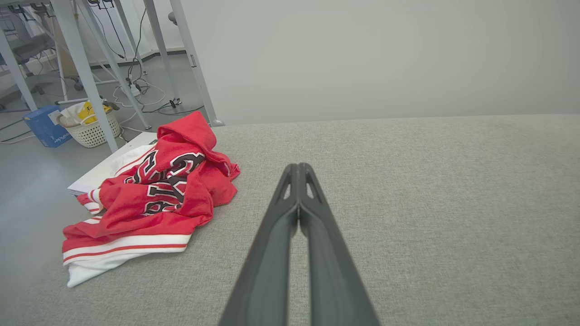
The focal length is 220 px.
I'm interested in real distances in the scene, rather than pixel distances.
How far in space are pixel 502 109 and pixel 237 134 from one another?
2.514 ft

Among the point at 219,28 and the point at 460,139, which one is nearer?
the point at 460,139

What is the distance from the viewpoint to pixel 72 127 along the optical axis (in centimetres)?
110.6

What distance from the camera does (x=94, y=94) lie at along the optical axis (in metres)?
0.866

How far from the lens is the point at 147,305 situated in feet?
0.672

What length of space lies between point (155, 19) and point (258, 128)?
4.079 ft

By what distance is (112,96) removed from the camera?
1.779 metres

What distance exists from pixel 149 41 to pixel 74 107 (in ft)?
5.596

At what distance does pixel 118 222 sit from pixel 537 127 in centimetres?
67.2

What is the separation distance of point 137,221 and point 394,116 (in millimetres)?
689

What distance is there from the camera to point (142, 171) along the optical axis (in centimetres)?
26.1

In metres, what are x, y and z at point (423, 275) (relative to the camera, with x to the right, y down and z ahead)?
(0.125, 0.112, 0.202)

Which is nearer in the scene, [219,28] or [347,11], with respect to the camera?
[347,11]

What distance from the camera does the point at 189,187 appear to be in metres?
0.247

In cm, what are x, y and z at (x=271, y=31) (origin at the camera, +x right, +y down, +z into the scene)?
(-4.7, -32.1, 56.3)

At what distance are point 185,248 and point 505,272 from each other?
322 mm

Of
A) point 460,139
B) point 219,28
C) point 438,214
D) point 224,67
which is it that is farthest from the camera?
point 224,67

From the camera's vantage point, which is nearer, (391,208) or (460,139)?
(391,208)

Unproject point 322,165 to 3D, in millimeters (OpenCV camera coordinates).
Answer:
(49, 14, 330)

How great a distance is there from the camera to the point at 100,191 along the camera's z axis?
0.839 ft

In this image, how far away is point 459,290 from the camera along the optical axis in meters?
0.189

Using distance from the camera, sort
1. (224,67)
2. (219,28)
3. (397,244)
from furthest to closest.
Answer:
(224,67)
(219,28)
(397,244)

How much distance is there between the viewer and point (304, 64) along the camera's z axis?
0.608m
